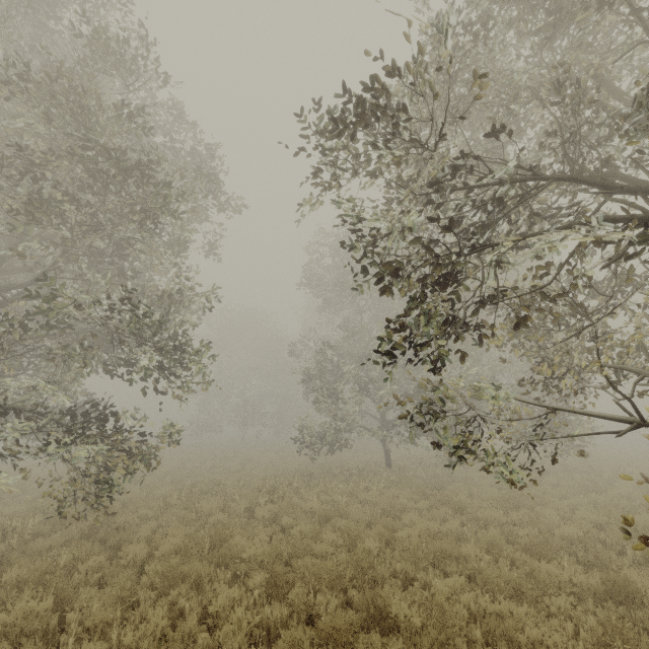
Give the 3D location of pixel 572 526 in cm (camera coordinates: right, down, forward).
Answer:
(590, 481, 772)

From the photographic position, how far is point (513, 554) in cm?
693

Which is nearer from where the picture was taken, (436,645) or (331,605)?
(436,645)

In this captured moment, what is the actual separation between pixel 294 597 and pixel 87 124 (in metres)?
9.32

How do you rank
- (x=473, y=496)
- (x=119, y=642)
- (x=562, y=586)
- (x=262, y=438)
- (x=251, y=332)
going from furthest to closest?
(x=262, y=438), (x=251, y=332), (x=473, y=496), (x=562, y=586), (x=119, y=642)

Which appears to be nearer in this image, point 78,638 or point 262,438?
point 78,638

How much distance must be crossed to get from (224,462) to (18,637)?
720 inches

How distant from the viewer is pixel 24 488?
46.6 ft

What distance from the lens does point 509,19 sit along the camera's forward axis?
510 cm

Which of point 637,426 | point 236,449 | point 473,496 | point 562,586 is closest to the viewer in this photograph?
point 637,426

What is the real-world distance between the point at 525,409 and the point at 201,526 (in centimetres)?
899

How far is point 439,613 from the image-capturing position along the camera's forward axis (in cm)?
470

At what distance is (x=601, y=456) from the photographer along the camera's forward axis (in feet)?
65.0

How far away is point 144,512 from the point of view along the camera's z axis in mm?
10109

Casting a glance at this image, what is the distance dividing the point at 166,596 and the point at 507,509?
9.46 m

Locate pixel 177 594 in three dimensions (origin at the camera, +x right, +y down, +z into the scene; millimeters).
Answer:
(-2596, 4789, 5750)

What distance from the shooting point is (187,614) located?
5176mm

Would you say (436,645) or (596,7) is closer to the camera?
(436,645)

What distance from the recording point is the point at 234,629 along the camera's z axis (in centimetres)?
477

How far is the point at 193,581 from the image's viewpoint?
5.98m

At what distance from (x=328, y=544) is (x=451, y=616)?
3.62 meters

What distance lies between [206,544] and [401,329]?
738 cm

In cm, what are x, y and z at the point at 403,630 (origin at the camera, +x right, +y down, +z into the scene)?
(124, 482, 512)
